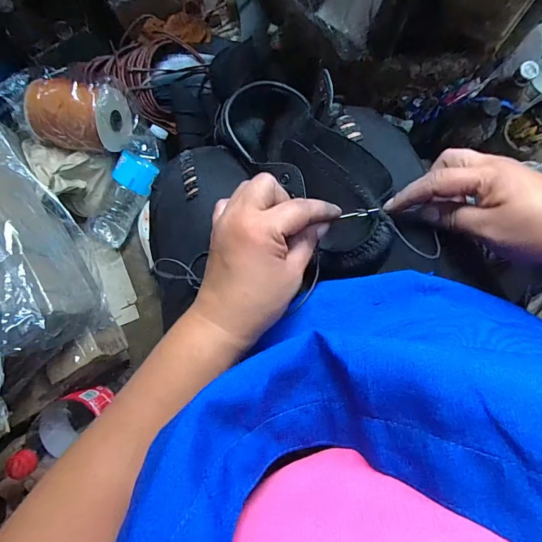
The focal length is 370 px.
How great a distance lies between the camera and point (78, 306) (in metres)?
0.502

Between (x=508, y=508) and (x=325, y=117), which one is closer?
(x=508, y=508)

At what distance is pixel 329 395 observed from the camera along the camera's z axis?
0.168m

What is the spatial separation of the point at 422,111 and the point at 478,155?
1.496 feet

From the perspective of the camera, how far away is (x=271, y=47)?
0.693m

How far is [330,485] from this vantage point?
0.162m

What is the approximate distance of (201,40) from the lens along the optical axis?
73.5 centimetres

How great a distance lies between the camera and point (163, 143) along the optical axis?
2.281 feet

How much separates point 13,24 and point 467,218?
861mm

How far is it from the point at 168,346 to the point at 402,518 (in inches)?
6.43

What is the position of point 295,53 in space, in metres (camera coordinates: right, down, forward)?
(0.045, -0.406, 0.688)

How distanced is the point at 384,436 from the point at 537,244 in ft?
0.591

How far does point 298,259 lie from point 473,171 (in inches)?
5.49

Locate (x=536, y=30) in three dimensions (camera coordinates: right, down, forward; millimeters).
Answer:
(448, -405, 621)

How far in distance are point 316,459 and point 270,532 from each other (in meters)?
0.039

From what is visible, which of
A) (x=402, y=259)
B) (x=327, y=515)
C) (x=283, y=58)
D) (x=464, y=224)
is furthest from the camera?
(x=283, y=58)

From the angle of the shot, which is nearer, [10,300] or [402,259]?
[402,259]

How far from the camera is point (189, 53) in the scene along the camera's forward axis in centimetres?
75.0

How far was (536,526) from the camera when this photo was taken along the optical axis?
11.5 cm

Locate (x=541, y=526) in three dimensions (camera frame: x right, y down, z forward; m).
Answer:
(0.084, 0.079, 0.114)

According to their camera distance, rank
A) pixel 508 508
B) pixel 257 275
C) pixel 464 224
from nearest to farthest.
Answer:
pixel 508 508 < pixel 257 275 < pixel 464 224

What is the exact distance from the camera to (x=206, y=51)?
748mm

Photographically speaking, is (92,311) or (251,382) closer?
(251,382)
